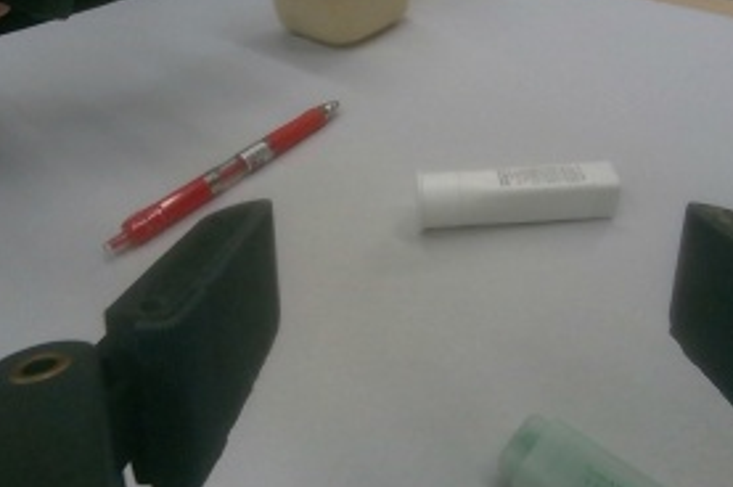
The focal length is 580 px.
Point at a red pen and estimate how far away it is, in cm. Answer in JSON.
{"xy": [178, 202], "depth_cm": 27.2}
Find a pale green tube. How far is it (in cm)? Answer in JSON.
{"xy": [564, 477], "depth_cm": 15.7}
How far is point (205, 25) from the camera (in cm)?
46.8
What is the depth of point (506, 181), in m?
0.250
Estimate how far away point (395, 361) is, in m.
0.207
